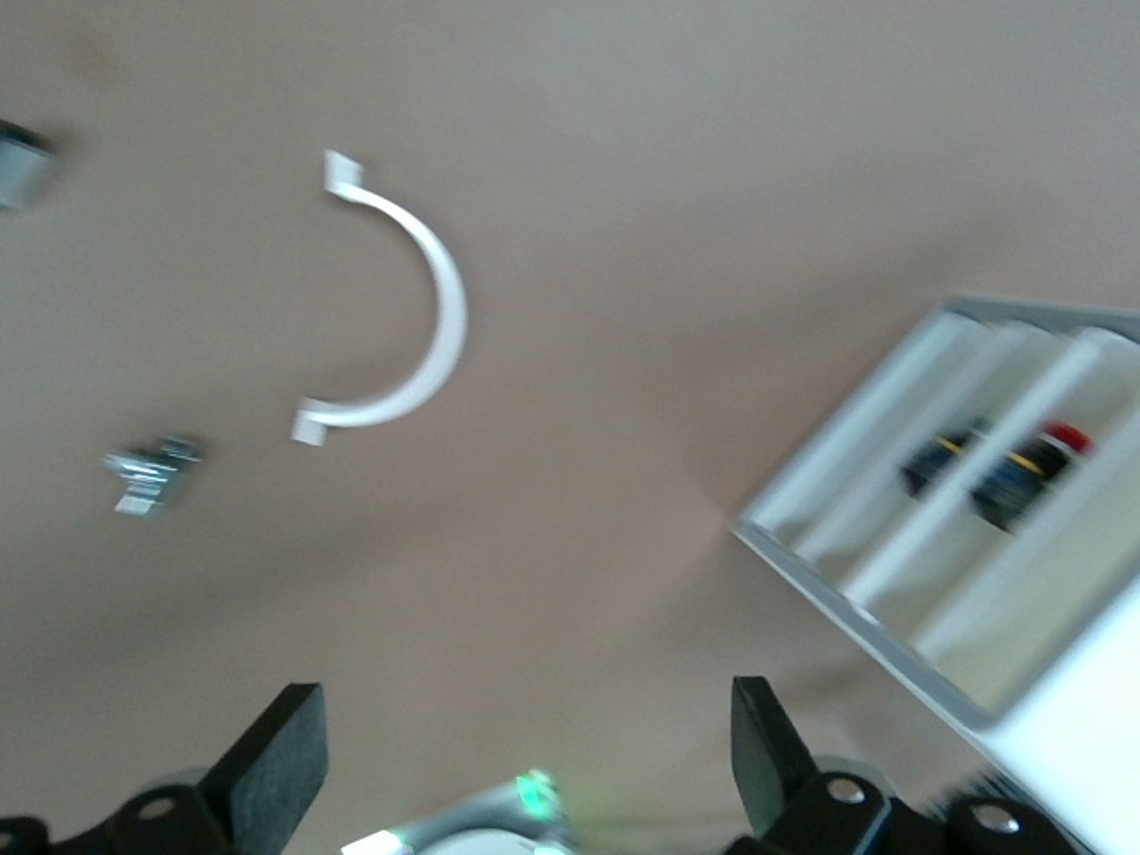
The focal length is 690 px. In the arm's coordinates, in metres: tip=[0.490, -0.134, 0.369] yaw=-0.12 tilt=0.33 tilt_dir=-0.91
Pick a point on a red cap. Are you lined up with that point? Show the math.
Red cap: at (1062, 431)
Where the gripper would land: (440, 370)
Gap right in the picture ~ 0.392 m
Gap up in the picture ~ -0.036 m
Picture right, in the arm's axes = (cos(yaw), sin(yaw)) = (cos(-0.12), sin(-0.12)) = (0.993, -0.120)
Picture up, in the arm's axes = (-sin(yaw), cos(yaw)) = (0.120, 0.993)
Move = gap right * picture right + gap up * picture up = 0.392 * (0.993, -0.120) + (-0.036) * (0.120, 0.993) = (0.385, -0.083) m
Goal = tip + move = (0.490, -0.134) + (0.385, -0.083) = (0.875, -0.217) m
Length of the move = sqrt(0.385**2 + (-0.083)**2) = 0.394 m
Lined up (within 0.02 m)? 0.394 >= 0.02, so no
